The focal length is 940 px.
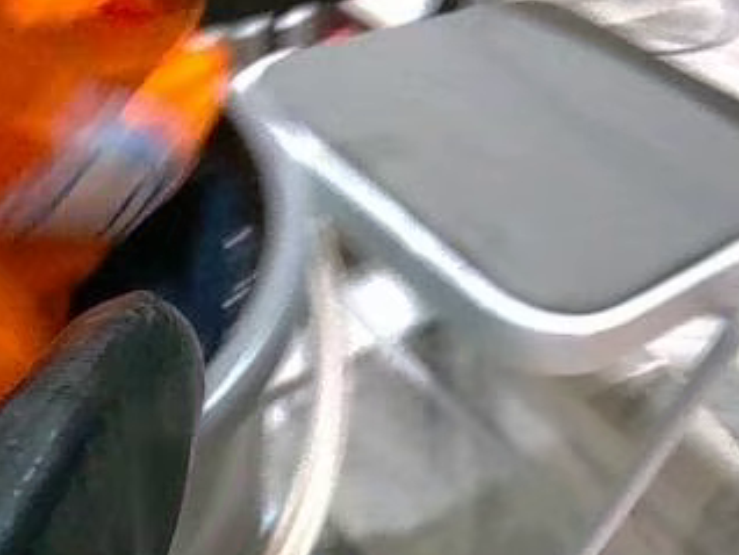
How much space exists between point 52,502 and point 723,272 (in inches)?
23.54

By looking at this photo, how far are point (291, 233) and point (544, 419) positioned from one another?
0.78 metres

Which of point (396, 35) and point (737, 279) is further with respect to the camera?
point (396, 35)

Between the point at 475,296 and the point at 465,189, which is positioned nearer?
the point at 475,296

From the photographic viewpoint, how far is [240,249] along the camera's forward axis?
0.33 metres

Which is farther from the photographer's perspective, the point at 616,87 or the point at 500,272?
the point at 616,87

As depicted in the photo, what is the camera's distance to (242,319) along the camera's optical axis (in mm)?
287

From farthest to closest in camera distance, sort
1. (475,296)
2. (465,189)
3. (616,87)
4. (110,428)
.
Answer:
(616,87), (465,189), (475,296), (110,428)

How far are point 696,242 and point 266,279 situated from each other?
0.41 metres

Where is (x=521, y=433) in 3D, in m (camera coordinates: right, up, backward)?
(0.172, -0.176, -1.033)

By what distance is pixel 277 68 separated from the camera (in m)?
0.78

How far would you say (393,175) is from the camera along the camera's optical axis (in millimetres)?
653

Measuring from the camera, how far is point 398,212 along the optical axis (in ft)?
2.04

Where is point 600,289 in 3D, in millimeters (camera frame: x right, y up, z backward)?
(143, -8, -570)

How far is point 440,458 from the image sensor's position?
3.296 ft

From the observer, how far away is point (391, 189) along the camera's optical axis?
0.64 m

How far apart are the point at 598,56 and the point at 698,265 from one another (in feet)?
1.02

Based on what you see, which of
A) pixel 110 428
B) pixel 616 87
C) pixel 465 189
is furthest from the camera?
pixel 616 87

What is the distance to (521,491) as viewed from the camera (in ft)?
3.19

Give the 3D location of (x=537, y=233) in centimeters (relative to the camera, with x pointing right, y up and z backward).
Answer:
(11.1, 2.8, -61.1)

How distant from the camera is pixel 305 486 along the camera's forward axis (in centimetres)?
37.6

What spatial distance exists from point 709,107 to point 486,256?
32.1 cm

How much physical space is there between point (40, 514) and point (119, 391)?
1.6 centimetres
